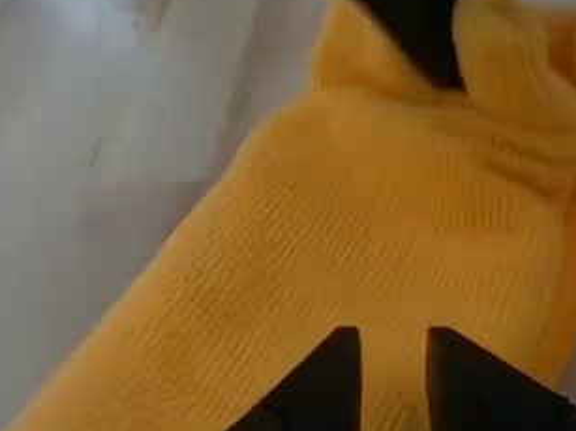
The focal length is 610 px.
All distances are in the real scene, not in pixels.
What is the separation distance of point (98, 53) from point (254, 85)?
80 millimetres

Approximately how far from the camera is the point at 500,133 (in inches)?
5.98

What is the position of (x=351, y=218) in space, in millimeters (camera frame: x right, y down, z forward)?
(17, 1, 158)

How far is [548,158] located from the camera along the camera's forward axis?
0.147 m

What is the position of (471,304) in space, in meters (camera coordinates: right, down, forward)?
(0.042, 0.020, 0.134)

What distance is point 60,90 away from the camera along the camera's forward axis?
25.4 centimetres

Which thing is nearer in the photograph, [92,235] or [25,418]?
[25,418]

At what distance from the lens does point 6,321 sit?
18.3 centimetres

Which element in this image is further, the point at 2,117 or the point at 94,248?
the point at 2,117

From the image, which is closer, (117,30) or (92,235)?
(92,235)

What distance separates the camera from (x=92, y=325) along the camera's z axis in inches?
6.83

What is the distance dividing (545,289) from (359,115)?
0.070 meters

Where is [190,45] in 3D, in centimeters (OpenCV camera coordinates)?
(-3.8, -6.8, 25.3)

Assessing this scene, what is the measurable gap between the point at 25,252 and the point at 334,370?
0.483ft

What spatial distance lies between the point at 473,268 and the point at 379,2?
0.220 feet

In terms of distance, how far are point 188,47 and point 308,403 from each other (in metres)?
0.206

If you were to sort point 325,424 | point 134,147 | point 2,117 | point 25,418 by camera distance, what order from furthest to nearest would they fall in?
point 2,117, point 134,147, point 25,418, point 325,424

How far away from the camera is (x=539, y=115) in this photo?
0.145 m

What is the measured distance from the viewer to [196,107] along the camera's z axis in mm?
226

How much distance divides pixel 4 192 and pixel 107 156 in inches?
1.48

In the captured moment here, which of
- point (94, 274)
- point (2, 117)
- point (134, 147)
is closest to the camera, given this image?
point (94, 274)

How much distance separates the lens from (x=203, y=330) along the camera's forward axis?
0.470 feet

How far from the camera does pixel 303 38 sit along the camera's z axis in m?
0.237
